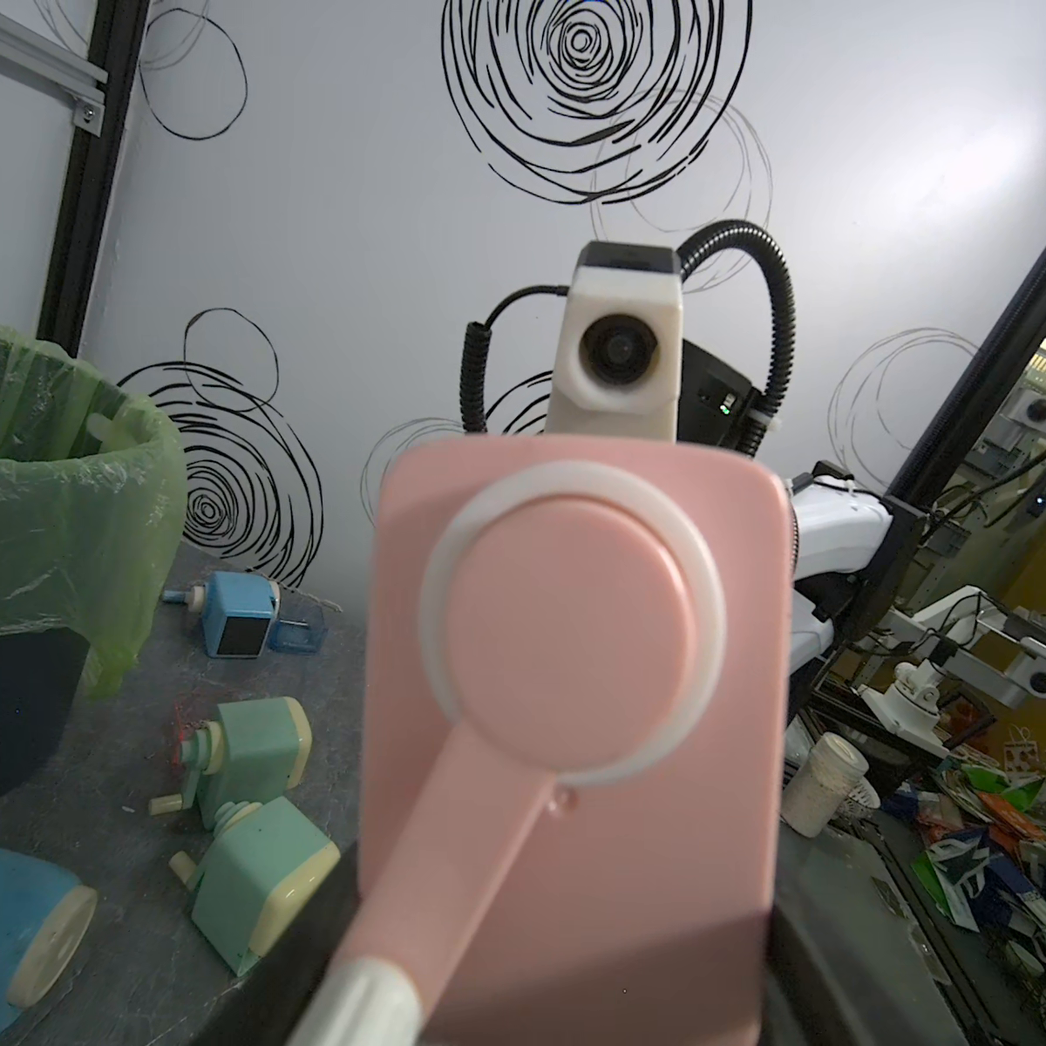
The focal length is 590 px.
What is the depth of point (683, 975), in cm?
7.4
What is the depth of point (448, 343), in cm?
70.7
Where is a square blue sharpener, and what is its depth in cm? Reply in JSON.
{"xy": [242, 597], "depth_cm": 59.7}
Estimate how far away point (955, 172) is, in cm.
63.7
